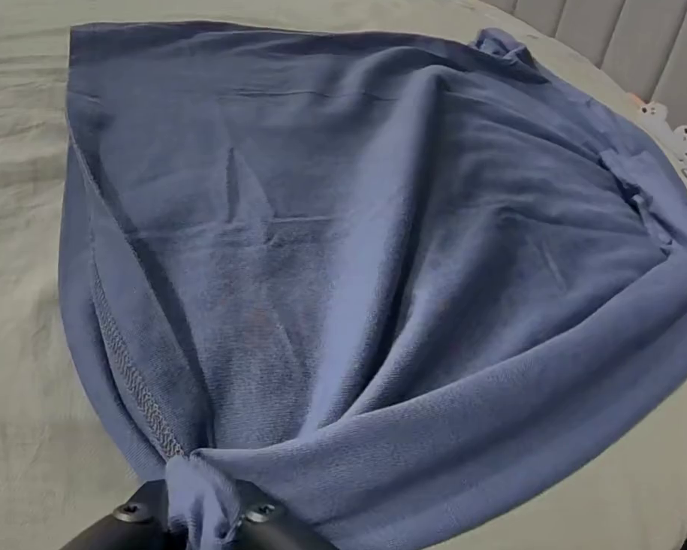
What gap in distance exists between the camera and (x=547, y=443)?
0.452ft

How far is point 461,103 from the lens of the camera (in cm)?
33.8

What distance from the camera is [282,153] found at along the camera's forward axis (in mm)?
214

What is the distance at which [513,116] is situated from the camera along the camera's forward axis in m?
0.354

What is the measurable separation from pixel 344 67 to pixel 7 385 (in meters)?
0.330

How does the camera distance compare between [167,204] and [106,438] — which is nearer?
[106,438]

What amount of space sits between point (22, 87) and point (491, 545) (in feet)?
1.163

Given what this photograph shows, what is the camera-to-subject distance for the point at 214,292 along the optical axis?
0.138 m

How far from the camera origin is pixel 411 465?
0.369 feet

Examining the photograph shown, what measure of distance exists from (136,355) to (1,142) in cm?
16.6

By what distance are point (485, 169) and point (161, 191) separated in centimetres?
19.5

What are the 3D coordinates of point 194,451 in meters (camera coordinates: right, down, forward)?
(-0.036, 0.045, 0.098)

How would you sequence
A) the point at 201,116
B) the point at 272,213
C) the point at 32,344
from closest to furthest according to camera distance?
1. the point at 32,344
2. the point at 272,213
3. the point at 201,116

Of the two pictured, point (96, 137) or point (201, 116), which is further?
point (201, 116)

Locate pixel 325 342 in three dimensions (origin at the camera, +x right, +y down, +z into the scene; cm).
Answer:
(-0.5, 2.2, 13.9)

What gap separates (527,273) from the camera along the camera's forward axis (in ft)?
0.665

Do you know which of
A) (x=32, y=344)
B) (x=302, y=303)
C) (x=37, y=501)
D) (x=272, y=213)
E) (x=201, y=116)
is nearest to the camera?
(x=37, y=501)

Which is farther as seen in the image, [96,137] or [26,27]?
[26,27]

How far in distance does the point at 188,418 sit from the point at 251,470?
0.023 m

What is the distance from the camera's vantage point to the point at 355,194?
0.206 m

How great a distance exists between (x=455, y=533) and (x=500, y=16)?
4.100 feet

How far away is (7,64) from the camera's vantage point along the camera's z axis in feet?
0.797

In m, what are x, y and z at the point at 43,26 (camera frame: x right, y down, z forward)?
(-0.285, -0.273, 0.318)
